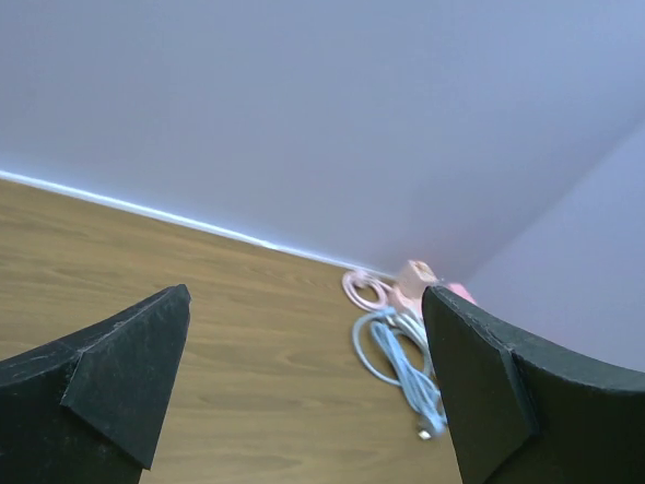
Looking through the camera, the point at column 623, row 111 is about 81.0 centimetres away.
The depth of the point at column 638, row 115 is 82.6 centimetres.
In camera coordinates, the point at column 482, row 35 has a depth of 63.3 centimetres.
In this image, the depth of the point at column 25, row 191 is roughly 58.3 centimetres.
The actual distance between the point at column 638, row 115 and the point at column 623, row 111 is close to 4.5 centimetres.
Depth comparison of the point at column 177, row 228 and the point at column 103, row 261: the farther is the point at column 177, row 228.
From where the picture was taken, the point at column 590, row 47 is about 69.5 centimetres away.
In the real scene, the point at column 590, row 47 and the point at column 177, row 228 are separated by 73.9 centimetres, point to point.
